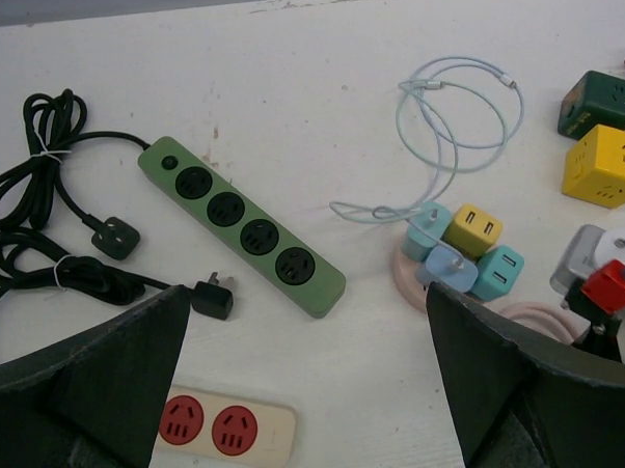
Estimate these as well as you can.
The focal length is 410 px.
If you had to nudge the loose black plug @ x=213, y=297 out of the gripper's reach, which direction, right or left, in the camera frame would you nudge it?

Left.

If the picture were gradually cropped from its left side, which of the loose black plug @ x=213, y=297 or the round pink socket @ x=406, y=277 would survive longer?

The round pink socket.

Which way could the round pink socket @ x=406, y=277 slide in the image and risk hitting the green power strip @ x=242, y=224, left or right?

Left.

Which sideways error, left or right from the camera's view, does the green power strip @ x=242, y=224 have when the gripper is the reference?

Left.

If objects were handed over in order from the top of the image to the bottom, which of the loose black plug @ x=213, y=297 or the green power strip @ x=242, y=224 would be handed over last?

The loose black plug.

